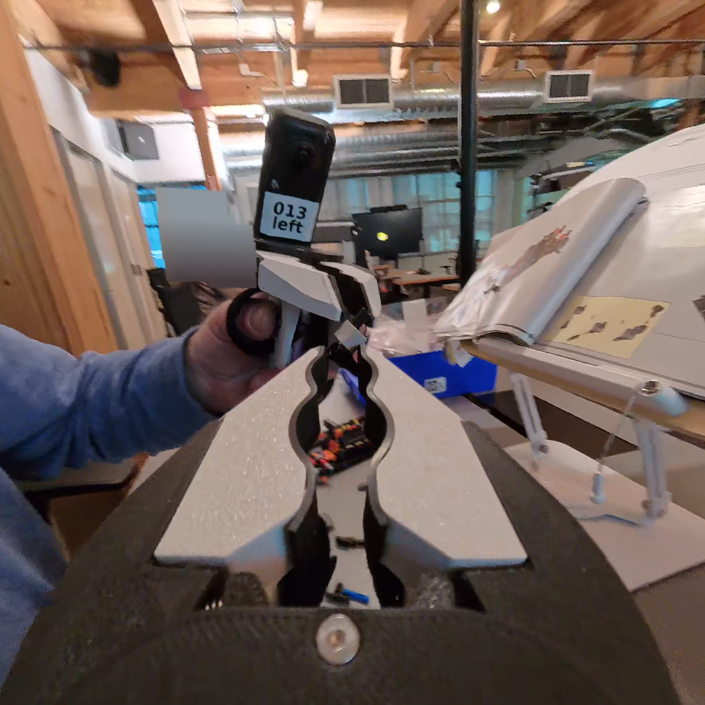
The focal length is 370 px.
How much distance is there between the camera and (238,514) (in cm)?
6.7

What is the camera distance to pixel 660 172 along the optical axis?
16.45 inches

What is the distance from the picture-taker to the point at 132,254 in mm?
5048

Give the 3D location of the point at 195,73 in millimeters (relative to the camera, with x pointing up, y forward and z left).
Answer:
(3059, 4368, 1763)

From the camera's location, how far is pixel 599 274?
0.38 metres

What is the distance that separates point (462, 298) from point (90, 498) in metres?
0.86

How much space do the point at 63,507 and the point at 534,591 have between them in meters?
1.00

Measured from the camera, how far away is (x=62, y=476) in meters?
0.50

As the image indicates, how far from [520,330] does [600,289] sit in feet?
0.26

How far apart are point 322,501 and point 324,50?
225.34 inches

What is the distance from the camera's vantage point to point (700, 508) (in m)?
0.38

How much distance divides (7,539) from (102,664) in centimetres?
36.4

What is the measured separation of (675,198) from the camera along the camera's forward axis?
366 mm

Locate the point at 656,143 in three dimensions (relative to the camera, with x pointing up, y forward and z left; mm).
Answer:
(268, 524, -397)

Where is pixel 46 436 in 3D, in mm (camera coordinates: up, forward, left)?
(-90, 368, 320)

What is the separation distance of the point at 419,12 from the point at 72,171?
3894 millimetres

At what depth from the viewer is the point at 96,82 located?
14.709 feet

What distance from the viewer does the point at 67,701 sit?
3.9cm
